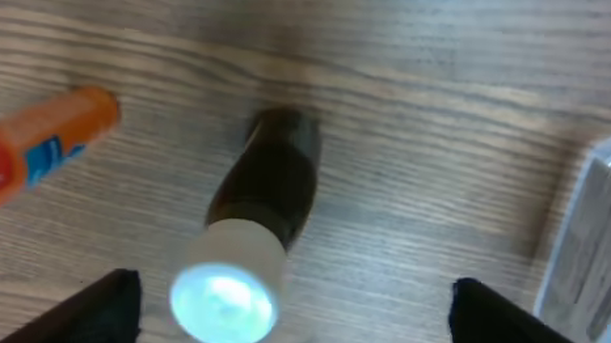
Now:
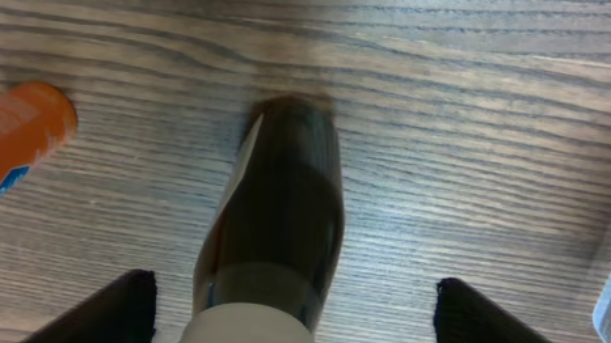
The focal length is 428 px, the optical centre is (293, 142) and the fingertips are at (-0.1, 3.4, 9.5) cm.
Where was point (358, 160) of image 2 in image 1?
[338, 161]
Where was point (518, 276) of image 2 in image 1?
[471, 270]
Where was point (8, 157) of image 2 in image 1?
[73, 135]
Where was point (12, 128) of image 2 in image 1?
[76, 115]
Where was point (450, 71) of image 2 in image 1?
[409, 92]
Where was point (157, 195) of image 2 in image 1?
[177, 183]
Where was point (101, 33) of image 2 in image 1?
[147, 51]
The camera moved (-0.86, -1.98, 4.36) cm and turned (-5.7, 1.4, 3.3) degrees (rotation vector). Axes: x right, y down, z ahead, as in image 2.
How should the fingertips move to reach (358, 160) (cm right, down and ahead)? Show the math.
Same point in image 1: (338, 161)
Lens distortion: small
Corrected for the turn = (338, 161) rotated by (5.7, -1.4, -3.3) degrees = (327, 116)
Disparity in y = 116 - 160 = -44 px
Pixels from centre = 116 - 142 = -26 px
Depth = (focal length * move down - pixels from centre * move ahead) / disparity = (428 * (-1.98) - (-26) * 4.36) / (-44) = (-847.44 - (-113.36)) / (-44) = -734.08 / (-44) = 16.7 cm
Right of the camera = (x - centre x) * depth / focal length = (358 - 293) * 16.7 / 428 = 2.5 cm
Down from the camera = (y - centre y) * depth / focal length = (160 - 142) * 16.7 / 428 = 0.7 cm
Offset = (right, down, depth) - fingertips = (2.5, 0.7, 16.7) - (-0.1, 3.4, 9.5) = (2.6, -2.7, 7.2) cm
If I closed now, would that point be between the fingertips? no
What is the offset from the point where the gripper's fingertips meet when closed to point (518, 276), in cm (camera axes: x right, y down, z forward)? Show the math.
Same point in image 1: (471, 270)
Lens distortion: small
Corrected for the turn = (471, 270) rotated by (5.7, -1.4, -3.3) degrees = (461, 214)
Disparity in y = 214 - 276 = -62 px
Pixels from centre = 214 - 142 = 72 px
Depth = (focal length * move down - pixels from centre * move ahead) / disparity = (428 * (-1.98) - 72 * 4.36) / (-62) = (-847.44 - 313.92) / (-62) = -1161.36 / (-62) = 18.7 cm
Right of the camera ~ 10.0 cm
Down from the camera ~ 6.0 cm
Offset = (right, down, depth) - fingertips = (10.0, 6.0, 18.7) - (-0.1, 3.4, 9.5) = (10.1, 2.6, 9.2) cm
If I closed now, would that point be between the fingertips? no
